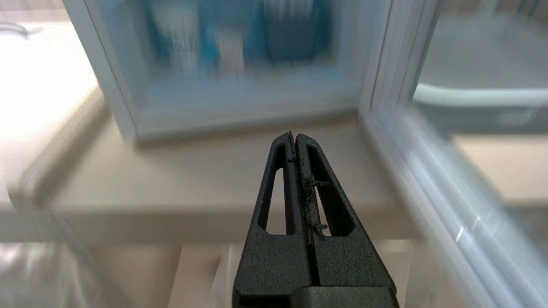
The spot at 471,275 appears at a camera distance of 23 cm.
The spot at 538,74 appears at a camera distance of 55 cm.
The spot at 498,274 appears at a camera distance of 22 cm.
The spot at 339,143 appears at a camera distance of 43 cm.
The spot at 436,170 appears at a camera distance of 29 cm.
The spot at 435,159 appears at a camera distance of 30 cm.
